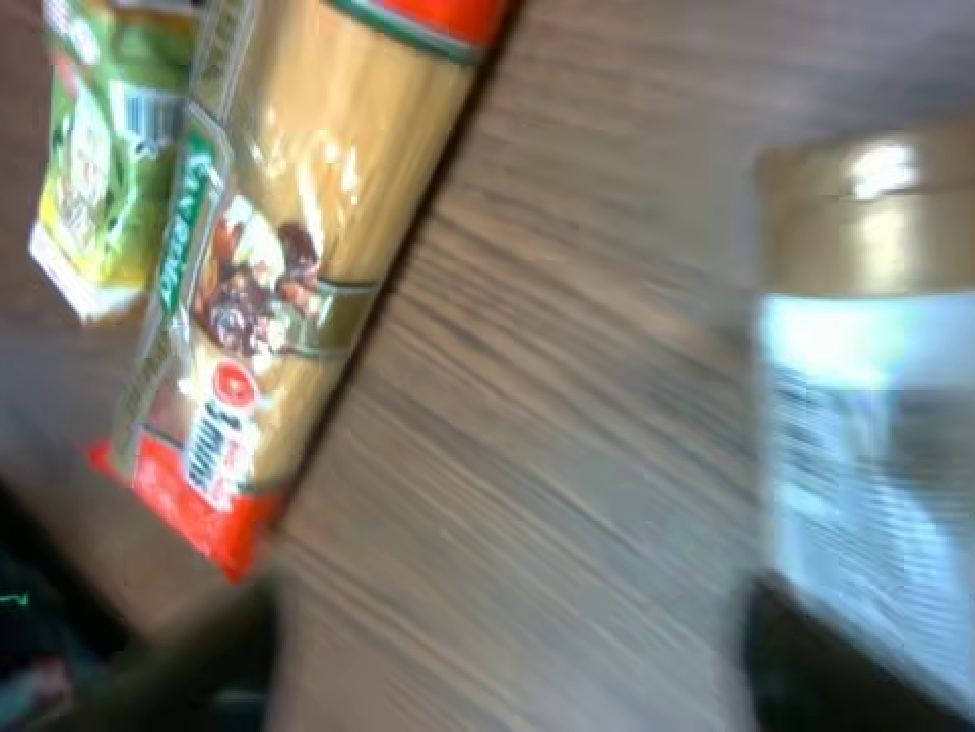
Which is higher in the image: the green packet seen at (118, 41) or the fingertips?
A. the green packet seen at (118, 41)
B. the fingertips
A.
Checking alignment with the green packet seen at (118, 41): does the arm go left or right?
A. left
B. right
A.
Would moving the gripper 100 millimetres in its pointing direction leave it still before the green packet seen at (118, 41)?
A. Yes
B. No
A.
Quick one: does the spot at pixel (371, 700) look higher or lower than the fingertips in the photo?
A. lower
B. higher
A.
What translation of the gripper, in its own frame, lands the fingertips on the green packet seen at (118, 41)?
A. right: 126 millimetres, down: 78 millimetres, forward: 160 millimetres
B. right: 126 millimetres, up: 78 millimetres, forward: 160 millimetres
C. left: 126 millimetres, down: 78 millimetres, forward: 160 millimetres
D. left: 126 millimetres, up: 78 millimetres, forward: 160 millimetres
D.
